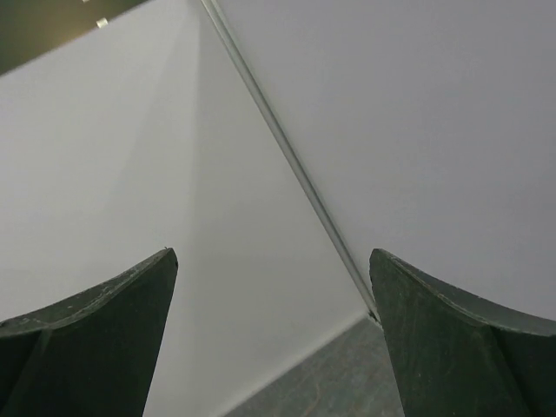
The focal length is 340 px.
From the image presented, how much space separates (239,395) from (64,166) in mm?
714

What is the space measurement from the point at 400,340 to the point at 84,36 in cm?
88.3

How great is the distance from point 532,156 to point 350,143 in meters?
0.305

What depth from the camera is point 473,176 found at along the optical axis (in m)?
0.397

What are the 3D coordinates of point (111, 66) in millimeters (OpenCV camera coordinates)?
(-369, -320, 753)

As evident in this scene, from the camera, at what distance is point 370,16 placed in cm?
42.7

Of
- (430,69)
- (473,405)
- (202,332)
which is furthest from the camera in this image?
(202,332)

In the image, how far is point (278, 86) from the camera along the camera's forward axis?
742 millimetres

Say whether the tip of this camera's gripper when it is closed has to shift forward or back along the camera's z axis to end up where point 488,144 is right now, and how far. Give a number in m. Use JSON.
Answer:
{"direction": "forward", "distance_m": 0.212}

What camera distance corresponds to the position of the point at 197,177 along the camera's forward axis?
0.824m

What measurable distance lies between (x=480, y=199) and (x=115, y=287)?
1.386 feet

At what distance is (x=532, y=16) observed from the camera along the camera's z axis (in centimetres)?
27.6

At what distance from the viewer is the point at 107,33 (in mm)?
745

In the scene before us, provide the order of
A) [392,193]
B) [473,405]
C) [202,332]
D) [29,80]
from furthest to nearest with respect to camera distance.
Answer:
1. [202,332]
2. [29,80]
3. [392,193]
4. [473,405]

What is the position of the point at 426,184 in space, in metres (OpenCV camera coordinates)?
(0.210, -0.035, 0.474)

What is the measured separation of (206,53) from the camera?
0.798 metres

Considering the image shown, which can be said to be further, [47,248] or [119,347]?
[47,248]

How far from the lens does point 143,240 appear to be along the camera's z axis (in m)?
0.810

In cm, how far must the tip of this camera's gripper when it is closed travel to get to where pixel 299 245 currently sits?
75.8

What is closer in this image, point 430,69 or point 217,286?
point 430,69

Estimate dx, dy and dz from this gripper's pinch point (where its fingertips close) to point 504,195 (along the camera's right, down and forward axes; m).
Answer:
(0.254, -0.037, 0.222)

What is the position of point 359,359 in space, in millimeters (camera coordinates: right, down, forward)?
(196, 355, 800)

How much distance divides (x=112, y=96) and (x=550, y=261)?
83.4cm

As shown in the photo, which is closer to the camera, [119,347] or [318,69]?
[119,347]

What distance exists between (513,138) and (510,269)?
6.72 inches

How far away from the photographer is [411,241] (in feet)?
1.865

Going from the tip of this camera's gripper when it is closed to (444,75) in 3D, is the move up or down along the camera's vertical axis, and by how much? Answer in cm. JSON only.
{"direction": "up", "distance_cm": 16.9}
